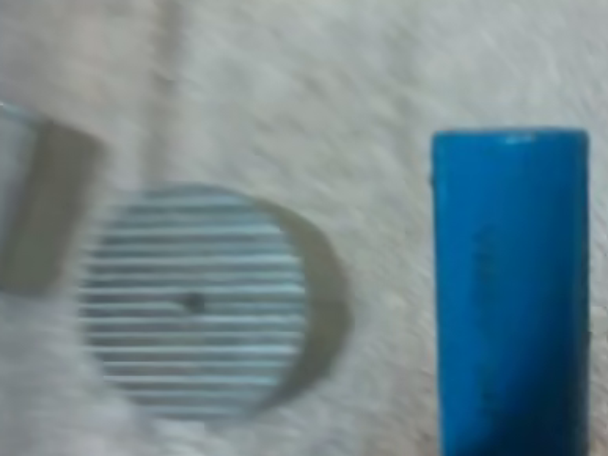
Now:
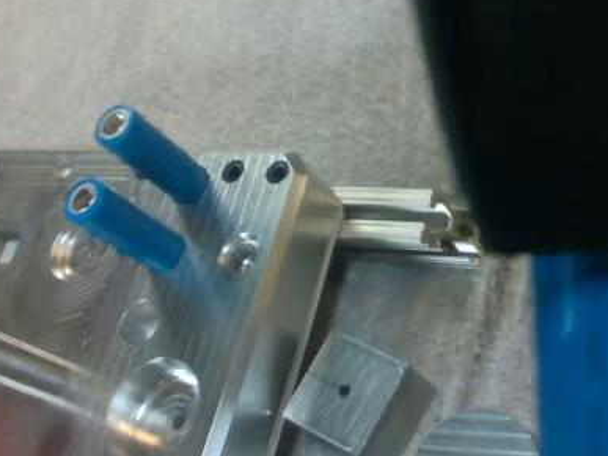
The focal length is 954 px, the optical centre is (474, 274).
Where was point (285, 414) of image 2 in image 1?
out of view
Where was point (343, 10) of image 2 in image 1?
out of view
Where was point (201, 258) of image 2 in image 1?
out of view
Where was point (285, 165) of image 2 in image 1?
out of view
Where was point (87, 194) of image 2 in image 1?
out of view
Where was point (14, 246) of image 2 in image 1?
out of view
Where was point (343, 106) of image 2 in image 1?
out of view
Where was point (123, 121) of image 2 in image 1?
out of view
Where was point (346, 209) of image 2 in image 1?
out of view
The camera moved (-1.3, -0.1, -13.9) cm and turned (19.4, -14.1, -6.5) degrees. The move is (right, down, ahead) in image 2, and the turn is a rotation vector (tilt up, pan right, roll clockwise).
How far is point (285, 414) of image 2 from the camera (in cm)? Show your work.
Same point in image 1: out of view, so can't triangulate
Depth ≈ 37.0 cm
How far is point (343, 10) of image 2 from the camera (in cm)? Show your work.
Same point in image 1: out of view, so can't triangulate
Depth ≈ 48.8 cm
